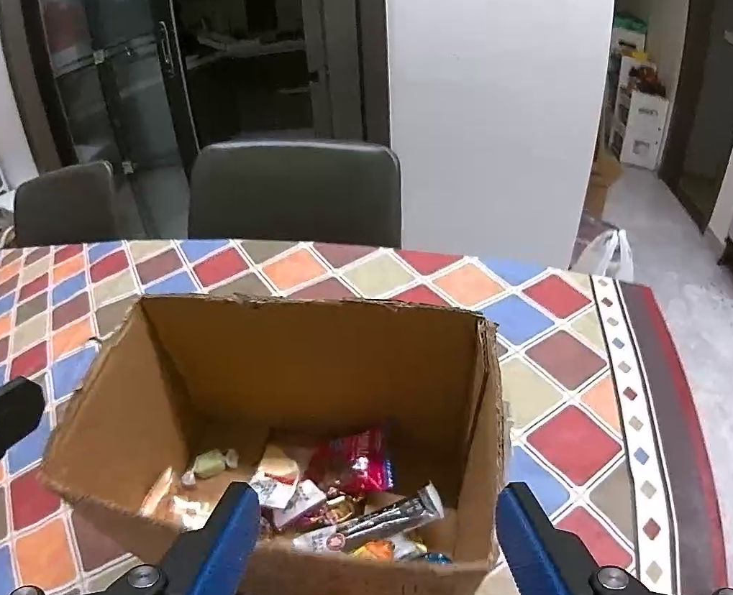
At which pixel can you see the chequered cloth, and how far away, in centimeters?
(571, 390), 38.2 centimeters

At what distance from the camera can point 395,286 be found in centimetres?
52.1

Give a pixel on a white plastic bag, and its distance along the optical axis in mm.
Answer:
[608, 253], 1307 mm

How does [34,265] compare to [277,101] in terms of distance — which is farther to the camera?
[277,101]

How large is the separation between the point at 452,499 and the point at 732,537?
3.926 feet

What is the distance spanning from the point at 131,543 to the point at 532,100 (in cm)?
126.3

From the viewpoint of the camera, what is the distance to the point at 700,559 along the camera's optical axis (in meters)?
0.228

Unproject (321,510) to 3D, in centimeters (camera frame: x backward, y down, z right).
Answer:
(-28.7, 15.0, -3.3)

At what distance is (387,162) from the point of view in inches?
23.81

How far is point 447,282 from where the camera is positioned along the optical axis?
1.710 feet

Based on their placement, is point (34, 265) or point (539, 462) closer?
point (539, 462)

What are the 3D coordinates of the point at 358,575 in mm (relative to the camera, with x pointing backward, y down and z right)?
(-154, 111, -4)

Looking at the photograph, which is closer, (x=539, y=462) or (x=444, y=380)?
(x=444, y=380)

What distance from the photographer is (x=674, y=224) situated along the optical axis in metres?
2.150

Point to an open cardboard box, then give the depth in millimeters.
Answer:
[298, 362], 292 millimeters

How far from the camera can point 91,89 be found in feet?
4.572

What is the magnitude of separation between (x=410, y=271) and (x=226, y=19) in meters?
3.549

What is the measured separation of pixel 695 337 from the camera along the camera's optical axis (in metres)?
1.419

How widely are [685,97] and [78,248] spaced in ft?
11.234

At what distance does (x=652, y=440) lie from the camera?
0.328 meters
